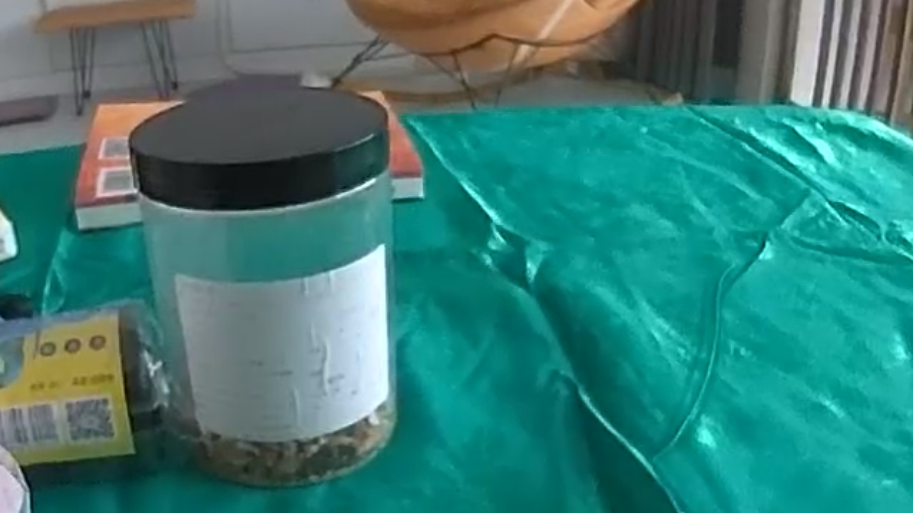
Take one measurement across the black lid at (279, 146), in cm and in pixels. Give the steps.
Physical size ~ 7.7 cm
Edge pixels: (131, 146), (387, 146)
Apparent size = 387 - 131 = 256 px
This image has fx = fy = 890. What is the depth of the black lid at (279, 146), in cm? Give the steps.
Distance from the camera = focal length * physical size / apparent size = 890 * 7.7 / 256 = 26.8 cm
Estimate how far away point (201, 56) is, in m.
2.69
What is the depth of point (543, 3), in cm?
178.4
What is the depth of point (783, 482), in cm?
28.5
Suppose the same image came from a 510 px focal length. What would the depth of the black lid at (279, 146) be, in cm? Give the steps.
Distance from the camera = focal length * physical size / apparent size = 510 * 7.7 / 256 = 15.3 cm
